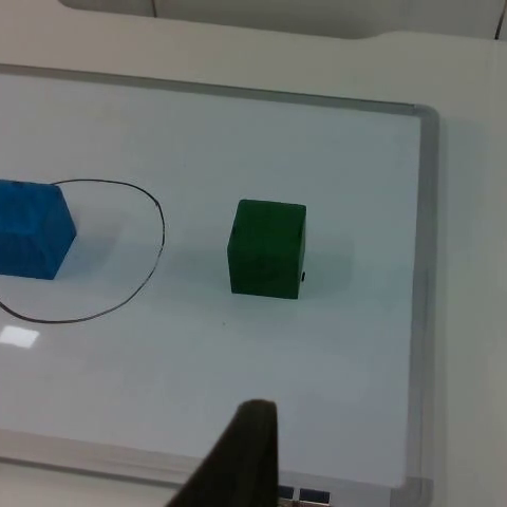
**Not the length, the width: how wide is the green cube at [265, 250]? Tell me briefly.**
Something like 5 cm.

